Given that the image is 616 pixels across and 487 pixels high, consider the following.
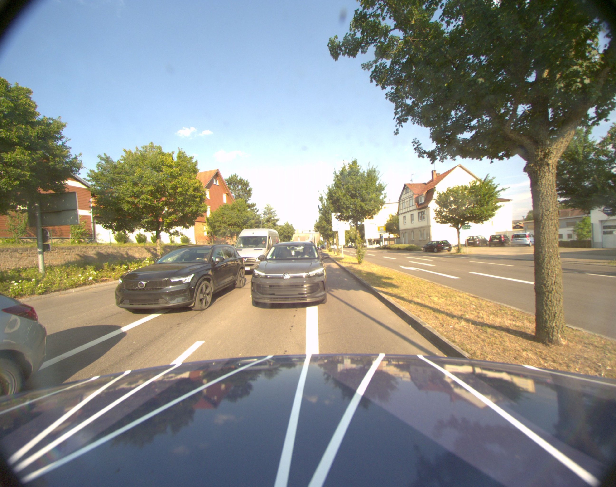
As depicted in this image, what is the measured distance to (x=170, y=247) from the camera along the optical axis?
24.8m

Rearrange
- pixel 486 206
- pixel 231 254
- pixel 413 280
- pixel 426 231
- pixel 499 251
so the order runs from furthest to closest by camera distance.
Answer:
pixel 426 231, pixel 499 251, pixel 486 206, pixel 413 280, pixel 231 254

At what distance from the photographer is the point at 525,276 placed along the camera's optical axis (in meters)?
9.07

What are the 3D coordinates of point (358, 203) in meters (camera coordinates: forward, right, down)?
(11.28, 2.56, -2.20)

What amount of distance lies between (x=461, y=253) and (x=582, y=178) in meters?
11.5

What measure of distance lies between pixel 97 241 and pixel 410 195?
4327 cm

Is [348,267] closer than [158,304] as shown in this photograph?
No

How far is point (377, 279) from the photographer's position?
8.65 meters

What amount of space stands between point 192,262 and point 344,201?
802cm

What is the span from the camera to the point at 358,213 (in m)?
11.9

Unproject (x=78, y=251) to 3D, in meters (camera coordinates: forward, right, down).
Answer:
(17.00, -18.14, 0.42)

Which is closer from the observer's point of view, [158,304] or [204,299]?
[158,304]

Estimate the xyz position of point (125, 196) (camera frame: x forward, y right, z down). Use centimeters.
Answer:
(1249, -1061, -284)

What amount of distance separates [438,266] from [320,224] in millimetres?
22923

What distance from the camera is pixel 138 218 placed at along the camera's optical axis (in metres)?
14.0

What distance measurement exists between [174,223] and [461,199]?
25187mm

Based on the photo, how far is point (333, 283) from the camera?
8.99 meters

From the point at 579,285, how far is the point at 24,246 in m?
30.6

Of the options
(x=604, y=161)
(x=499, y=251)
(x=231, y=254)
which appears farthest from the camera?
(x=499, y=251)

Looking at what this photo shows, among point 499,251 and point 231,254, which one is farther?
point 499,251

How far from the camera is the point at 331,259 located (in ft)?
68.3

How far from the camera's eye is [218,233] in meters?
24.8

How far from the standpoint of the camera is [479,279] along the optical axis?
8.72 meters
